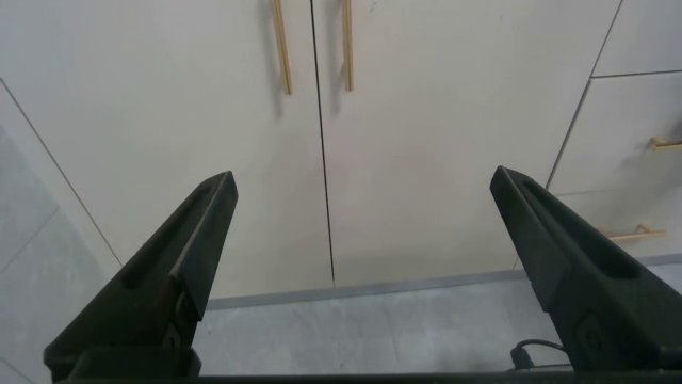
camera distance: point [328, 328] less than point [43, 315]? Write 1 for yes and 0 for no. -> 0
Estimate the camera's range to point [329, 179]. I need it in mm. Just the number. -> 565
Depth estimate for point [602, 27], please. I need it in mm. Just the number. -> 462
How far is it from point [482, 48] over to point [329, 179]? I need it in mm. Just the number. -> 285
